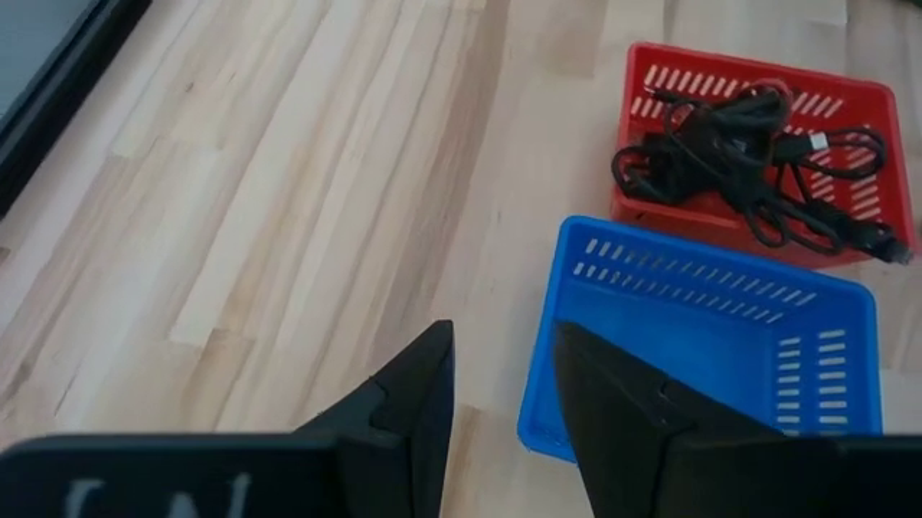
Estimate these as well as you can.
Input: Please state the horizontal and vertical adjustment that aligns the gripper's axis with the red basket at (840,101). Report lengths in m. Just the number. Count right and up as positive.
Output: 0.213, 0.053
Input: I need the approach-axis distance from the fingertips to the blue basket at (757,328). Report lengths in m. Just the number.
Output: 0.145
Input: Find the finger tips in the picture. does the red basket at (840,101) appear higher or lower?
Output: higher
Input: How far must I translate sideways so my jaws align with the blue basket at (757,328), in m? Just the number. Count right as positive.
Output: 0.160
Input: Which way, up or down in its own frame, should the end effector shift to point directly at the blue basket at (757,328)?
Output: down
